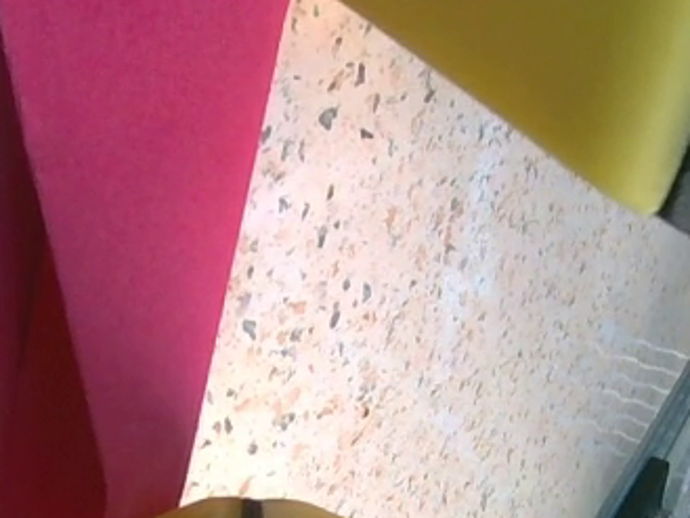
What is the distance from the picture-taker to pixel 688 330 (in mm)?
490

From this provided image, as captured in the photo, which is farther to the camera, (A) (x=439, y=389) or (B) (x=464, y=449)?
(B) (x=464, y=449)

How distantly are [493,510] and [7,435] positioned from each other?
19.0 centimetres

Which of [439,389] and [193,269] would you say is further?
[439,389]

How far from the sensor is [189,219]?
9.3 cm

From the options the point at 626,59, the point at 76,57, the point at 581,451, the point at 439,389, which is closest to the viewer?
the point at 626,59

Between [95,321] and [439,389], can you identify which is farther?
[439,389]

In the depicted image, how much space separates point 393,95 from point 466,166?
38mm

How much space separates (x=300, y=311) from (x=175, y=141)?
0.151ft

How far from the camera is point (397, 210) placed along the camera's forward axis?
0.15 metres

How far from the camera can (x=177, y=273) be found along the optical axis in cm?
9.3

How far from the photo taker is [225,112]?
94 millimetres

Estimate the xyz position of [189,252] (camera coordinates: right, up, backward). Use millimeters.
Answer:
(-18, 1, -94)

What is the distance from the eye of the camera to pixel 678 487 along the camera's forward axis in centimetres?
61.6

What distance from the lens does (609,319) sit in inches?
12.16

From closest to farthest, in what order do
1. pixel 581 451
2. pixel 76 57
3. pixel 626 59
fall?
pixel 626 59, pixel 76 57, pixel 581 451

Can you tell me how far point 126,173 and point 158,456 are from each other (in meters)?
0.04

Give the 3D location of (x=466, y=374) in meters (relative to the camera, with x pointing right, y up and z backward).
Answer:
(0.028, -0.027, -0.198)

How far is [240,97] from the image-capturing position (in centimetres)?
9.6

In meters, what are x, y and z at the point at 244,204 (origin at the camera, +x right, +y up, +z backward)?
(-0.013, 0.007, -0.101)

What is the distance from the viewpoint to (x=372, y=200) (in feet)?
0.45

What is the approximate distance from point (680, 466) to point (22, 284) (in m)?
0.60

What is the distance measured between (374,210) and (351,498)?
58mm
